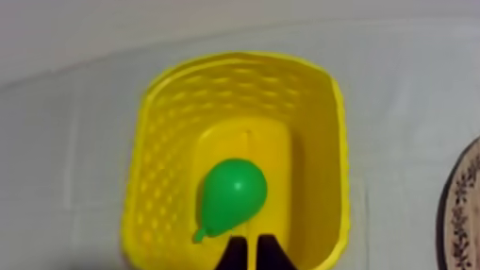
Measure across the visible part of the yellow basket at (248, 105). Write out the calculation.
Actual span: about 19.4 cm
Opposite edges: (129, 175), (347, 167)
Span in pixels = sqrt((347 - 129)^2 + (175 - 167)^2) = 218 px
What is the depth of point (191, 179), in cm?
43.4
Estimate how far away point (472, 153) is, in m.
0.400
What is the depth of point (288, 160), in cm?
43.3
